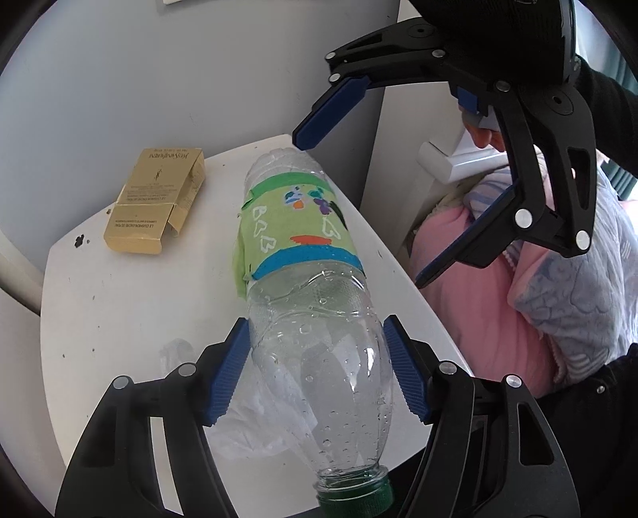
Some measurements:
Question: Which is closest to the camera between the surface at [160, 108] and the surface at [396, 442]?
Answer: surface at [396, 442]

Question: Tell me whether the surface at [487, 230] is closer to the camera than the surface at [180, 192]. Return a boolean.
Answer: true

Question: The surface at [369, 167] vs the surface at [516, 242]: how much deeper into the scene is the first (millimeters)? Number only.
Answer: 188

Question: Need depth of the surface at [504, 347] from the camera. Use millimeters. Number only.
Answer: 205

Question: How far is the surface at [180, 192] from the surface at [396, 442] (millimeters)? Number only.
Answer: 259

